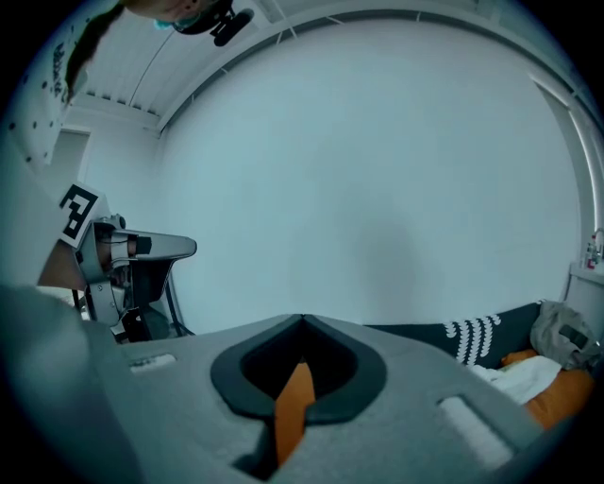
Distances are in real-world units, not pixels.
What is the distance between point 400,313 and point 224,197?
3.447ft

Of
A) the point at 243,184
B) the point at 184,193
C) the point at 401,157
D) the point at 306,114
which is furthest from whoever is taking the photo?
the point at 184,193

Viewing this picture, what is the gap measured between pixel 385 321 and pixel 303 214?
0.555 m

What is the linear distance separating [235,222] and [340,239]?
55.7 cm

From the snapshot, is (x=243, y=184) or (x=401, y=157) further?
(x=243, y=184)

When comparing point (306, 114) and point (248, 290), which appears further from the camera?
point (248, 290)

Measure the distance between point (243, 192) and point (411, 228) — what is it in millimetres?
781

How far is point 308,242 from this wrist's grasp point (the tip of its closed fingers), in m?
0.484

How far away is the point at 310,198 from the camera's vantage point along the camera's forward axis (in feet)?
1.870

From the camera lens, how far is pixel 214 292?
84.5 cm

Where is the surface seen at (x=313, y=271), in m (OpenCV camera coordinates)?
(0.038, 0.120, 0.586)

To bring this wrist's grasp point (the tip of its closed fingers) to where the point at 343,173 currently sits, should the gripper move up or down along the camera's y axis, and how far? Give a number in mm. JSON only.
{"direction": "up", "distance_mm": 324}

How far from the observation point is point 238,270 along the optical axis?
743 mm

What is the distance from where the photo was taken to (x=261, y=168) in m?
0.650

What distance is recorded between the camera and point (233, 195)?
726 millimetres

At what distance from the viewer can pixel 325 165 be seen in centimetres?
53.8

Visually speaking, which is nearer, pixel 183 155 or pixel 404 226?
pixel 404 226

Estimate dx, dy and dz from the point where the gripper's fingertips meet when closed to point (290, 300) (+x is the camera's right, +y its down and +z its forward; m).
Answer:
(-0.060, 0.213, 0.528)

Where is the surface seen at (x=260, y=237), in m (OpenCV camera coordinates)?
(-0.217, -0.025, 0.673)

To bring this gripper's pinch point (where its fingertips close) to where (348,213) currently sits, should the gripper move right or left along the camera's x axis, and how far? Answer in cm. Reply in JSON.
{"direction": "right", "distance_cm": 17.4}

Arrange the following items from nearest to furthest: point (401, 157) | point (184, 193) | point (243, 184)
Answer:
point (401, 157)
point (243, 184)
point (184, 193)

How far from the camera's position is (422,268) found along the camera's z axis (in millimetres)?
429

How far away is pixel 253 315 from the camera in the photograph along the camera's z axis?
73.0cm

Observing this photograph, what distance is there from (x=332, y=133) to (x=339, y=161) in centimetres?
13.8

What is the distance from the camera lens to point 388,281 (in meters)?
0.479

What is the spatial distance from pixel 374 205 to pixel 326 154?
11.30 inches

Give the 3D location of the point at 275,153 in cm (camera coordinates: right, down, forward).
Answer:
(-14.3, -43.4, 61.8)
